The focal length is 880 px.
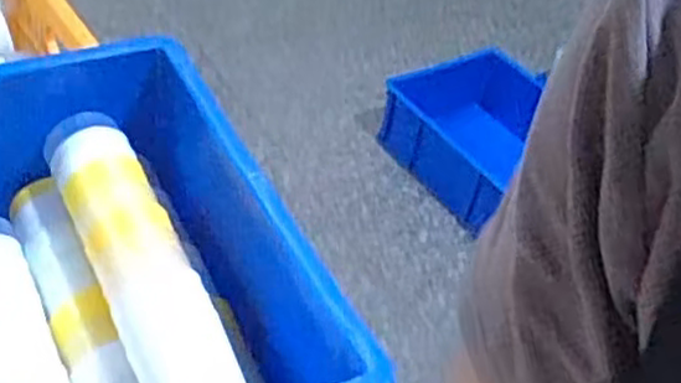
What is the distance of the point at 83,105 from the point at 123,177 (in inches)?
2.65

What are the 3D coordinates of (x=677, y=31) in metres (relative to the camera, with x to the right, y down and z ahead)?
(0.083, -0.040, 0.227)

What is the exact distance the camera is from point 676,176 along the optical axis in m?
0.232

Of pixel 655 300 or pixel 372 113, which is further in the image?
pixel 372 113

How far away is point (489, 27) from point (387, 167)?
710 mm

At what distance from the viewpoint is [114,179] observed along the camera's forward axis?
62.2 cm

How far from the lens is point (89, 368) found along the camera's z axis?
56.6 centimetres

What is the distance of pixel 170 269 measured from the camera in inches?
22.59

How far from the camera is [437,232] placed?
1.785m

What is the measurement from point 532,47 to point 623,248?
76.68 inches

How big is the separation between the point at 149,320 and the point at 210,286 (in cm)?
6.5

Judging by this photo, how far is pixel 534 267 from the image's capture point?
27.6 centimetres

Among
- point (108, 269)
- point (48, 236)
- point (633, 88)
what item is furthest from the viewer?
point (48, 236)

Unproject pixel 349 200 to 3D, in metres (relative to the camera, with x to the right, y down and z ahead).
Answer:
(0.014, 0.016, 1.818)

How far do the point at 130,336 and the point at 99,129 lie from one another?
0.554 ft

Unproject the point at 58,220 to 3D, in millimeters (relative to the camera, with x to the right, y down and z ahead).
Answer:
(-208, 21, 633)

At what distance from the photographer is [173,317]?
0.564 m

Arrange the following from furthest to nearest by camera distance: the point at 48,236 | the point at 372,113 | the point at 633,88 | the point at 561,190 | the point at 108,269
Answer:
the point at 372,113, the point at 48,236, the point at 108,269, the point at 561,190, the point at 633,88

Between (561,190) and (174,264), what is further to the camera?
(174,264)

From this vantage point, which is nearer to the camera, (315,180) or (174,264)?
(174,264)

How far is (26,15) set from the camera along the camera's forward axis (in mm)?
1037

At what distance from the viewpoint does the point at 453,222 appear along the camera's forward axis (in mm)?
1795

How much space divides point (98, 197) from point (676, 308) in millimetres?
432
